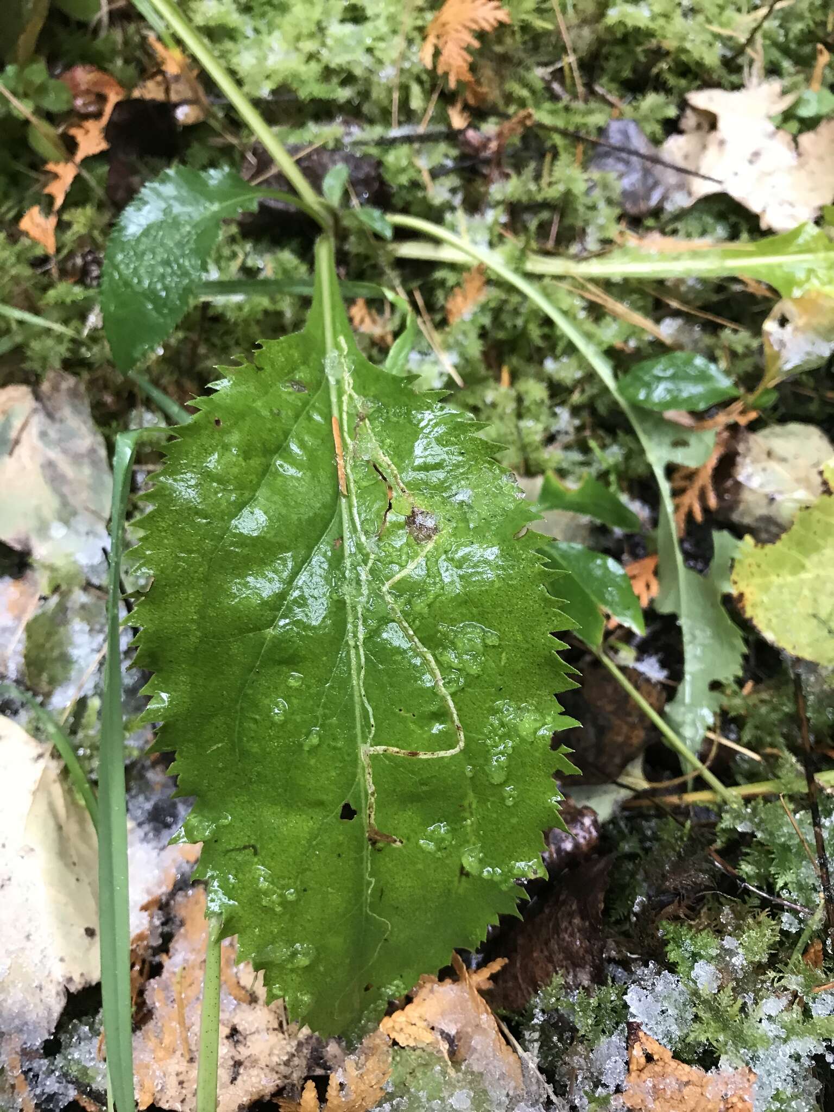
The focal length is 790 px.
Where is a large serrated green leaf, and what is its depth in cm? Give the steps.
Position in the image: (348, 672)
Endpoints: (320, 249), (376, 1016)
Size in the image = √((376 − 320)² + (1016 − 249)²) = 769 px
True size ≈ 10.5 cm
Distance from the camera = focal length × true size ÷ size in the image = 790 × 10.5 ÷ 769 = 10.8 cm
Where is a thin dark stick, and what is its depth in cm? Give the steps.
Position in the image: (627, 151)
Endpoints: (536, 122), (723, 182)
Size in the image = √((723 − 536)² + (182 − 122)²) = 196 px
True size ≈ 3.8 cm
Distance from the camera = focal length × true size ÷ size in the image = 790 × 3.8 ÷ 196 = 15.3 cm
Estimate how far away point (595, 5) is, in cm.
14.9
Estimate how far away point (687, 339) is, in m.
0.16
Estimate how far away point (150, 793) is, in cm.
13.3
